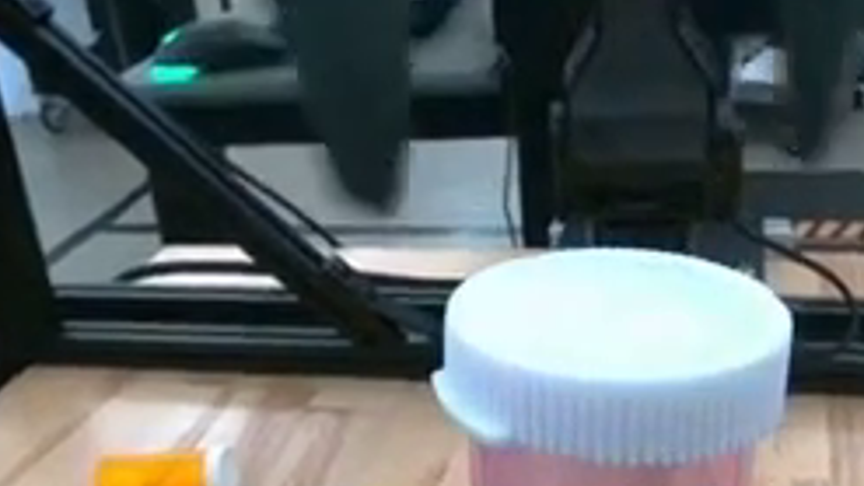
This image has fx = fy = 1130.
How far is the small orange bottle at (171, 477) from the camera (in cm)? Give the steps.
Physical span ≈ 7.0 cm
Edges: (92, 477), (239, 477)
Span in the image = 239 − 92 = 147 px
Depth = focal length × physical span ÷ span in the image = 1130 × 7.0 ÷ 147 = 53.8 cm
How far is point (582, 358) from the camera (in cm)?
8.0
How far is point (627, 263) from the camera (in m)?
0.10
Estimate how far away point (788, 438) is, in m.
0.54
